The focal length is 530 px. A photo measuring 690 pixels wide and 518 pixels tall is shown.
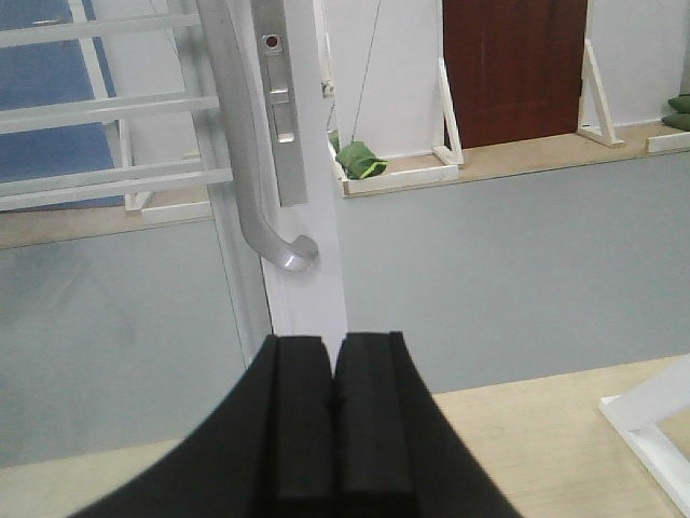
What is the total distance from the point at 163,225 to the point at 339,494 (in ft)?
1.611

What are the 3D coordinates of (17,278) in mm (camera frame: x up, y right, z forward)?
(-44, -319, 548)

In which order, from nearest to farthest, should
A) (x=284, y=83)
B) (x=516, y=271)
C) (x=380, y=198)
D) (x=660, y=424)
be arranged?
(x=284, y=83)
(x=660, y=424)
(x=516, y=271)
(x=380, y=198)

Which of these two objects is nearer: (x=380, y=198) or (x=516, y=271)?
(x=516, y=271)

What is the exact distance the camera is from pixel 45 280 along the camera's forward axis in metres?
0.552

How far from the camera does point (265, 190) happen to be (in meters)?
0.500

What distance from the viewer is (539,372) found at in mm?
1475

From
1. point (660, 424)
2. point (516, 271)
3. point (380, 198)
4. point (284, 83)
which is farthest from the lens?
point (380, 198)

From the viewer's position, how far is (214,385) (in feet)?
2.060

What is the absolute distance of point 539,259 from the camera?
202.4 cm

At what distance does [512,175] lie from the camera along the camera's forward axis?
2.844 metres

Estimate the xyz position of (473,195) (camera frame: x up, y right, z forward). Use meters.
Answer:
(0.200, 0.704, 2.658)

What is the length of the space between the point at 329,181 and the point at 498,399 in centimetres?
107.8

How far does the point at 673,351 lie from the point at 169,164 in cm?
151.9

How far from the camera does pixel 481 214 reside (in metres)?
2.456

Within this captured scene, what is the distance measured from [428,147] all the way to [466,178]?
20.88 inches

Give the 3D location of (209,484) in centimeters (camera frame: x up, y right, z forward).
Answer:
(-3.2, -1.6, 6.9)

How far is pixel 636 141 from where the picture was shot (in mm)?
3028

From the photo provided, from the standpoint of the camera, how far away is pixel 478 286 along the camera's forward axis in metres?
1.902

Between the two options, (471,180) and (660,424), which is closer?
(660,424)

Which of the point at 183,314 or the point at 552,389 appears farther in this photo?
the point at 552,389

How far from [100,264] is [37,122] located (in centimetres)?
14.9
